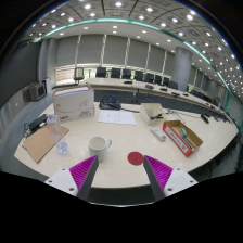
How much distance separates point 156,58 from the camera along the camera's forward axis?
4632 millimetres

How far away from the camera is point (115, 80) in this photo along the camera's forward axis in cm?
233.2

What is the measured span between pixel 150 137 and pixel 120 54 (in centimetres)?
509.6

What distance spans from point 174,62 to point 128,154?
16.565ft

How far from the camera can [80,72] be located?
3926mm

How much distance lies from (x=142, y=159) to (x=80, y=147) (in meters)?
0.345

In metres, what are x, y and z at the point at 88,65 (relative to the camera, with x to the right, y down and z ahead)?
(-1.745, -2.866, 4.074)

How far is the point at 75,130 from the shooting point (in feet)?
1.913

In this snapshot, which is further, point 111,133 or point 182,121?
point 182,121

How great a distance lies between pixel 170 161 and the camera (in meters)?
0.466

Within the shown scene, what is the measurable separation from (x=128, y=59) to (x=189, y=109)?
4016 millimetres

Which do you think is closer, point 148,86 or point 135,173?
point 135,173

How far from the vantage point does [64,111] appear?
0.586 m

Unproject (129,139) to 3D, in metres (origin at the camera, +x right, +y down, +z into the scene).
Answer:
(0.047, 0.116, 0.590)

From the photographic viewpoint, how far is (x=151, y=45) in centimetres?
409.9

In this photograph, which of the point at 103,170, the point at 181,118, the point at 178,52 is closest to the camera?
the point at 103,170

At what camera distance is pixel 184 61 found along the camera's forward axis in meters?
2.938

